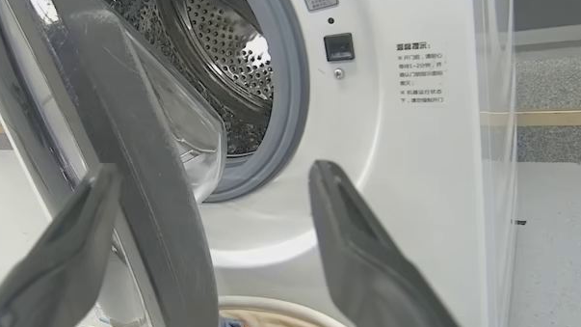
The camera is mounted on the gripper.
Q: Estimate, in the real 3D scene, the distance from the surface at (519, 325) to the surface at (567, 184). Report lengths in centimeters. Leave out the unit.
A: 36.0
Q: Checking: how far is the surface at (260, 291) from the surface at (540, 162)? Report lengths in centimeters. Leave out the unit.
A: 72.4
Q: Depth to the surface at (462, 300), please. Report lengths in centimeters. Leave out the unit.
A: 46.2
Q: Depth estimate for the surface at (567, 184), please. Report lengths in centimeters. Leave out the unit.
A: 97.2
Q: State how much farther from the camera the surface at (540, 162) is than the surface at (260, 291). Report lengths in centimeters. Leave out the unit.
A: 46.8
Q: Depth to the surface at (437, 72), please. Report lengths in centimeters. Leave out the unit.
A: 35.8
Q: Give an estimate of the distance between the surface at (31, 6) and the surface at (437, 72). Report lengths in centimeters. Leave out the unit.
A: 27.7
